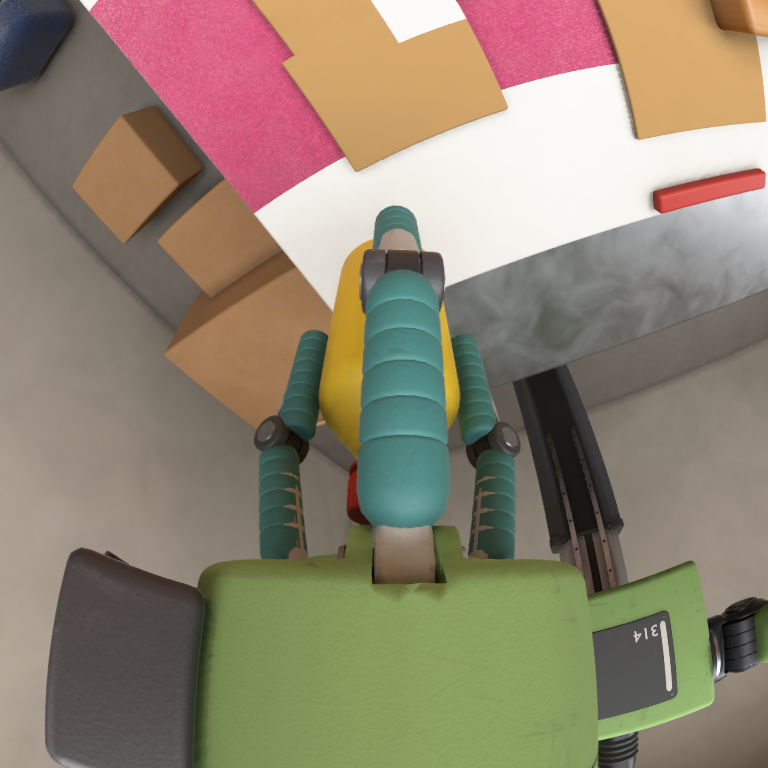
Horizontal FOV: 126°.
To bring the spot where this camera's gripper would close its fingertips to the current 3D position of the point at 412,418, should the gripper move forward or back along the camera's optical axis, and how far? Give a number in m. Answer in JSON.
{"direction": "back", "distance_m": 0.081}

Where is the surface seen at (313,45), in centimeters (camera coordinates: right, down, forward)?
(-4.5, -21.5, 14.5)

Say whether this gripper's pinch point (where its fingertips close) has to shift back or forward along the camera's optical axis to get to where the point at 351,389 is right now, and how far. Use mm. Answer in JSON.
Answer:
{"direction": "back", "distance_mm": 20}

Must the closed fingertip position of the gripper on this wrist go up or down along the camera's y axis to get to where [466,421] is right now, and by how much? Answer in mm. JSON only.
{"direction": "down", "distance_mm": 35}

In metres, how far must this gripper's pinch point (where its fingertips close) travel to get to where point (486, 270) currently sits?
0.197

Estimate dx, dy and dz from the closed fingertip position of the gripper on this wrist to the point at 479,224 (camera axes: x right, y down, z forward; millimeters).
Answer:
(74, -106, 125)

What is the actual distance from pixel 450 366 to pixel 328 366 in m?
0.042

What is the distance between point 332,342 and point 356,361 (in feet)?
0.072

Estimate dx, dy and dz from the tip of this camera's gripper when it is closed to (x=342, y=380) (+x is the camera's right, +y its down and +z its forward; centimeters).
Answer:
(-1.6, 2.1, -1.9)

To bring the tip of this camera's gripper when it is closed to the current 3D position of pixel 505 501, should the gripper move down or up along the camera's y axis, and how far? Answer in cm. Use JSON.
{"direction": "down", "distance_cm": 5.8}

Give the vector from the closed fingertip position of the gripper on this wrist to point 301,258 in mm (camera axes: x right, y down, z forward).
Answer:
(-73, -85, 151)

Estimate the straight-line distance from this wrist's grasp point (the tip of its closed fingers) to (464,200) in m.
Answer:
0.172

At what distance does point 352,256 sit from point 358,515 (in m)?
0.120

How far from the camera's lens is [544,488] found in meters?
0.664

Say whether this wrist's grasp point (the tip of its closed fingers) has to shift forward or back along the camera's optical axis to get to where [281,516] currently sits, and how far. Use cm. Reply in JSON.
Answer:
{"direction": "back", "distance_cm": 3.7}

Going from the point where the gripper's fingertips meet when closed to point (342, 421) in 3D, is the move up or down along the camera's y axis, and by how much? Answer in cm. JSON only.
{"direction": "down", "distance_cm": 3.4}

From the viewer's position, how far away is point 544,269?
29.5 centimetres

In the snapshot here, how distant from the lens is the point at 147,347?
1153 mm

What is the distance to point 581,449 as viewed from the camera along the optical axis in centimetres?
65.4

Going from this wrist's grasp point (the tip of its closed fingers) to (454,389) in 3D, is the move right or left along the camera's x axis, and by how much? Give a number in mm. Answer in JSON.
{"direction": "right", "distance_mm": 21}
